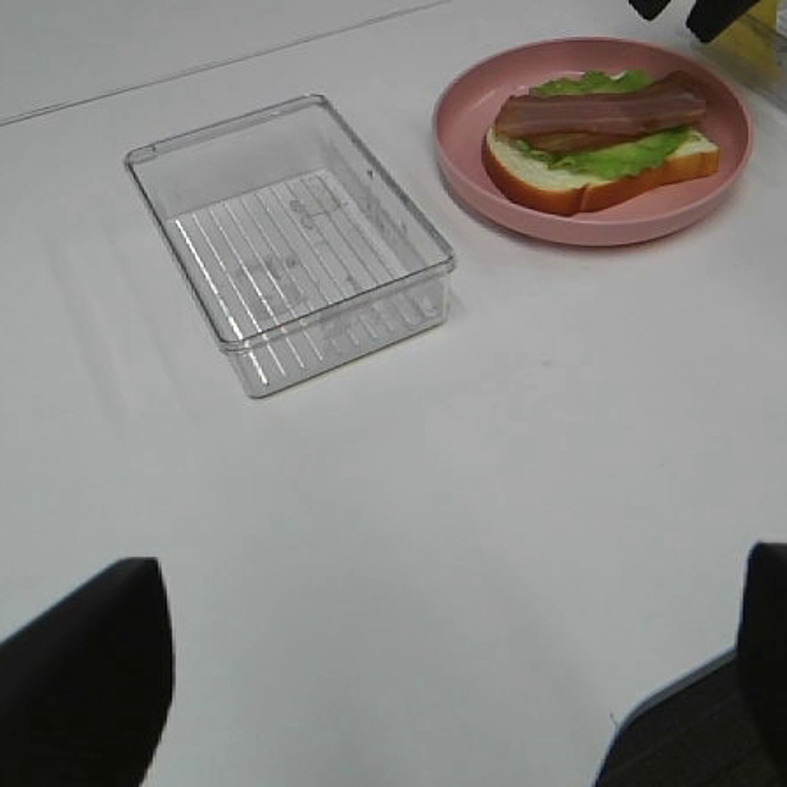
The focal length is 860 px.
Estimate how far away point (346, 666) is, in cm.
36.8
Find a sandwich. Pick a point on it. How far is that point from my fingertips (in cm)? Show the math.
Where the fingertips would meet: pixel (449, 611), depth ≈ 12.1 cm
Sandwich: pixel (580, 144), depth ≈ 55.3 cm
Ahead = object depth − fingertip depth = 55.3 − 12.1 = 43.2 cm
Right of the fingertips ≈ 8.3 cm
Down from the fingertips ≈ -18.3 cm
Distance = √(ahead² + right² + down²) = √(43.2² + 8.3² + (-18.3)²) = 47.6 cm
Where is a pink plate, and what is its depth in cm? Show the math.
Pixel: (466, 109)
Edge pixels: (436, 141), (750, 141)
Span in pixels = 750 − 436 = 314 px
True span ≈ 20.4 cm
Depth = focal length × true span / span in pixels = 860 × 20.4 / 314 = 55.9 cm
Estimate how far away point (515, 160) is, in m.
0.559
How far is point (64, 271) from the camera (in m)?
0.535
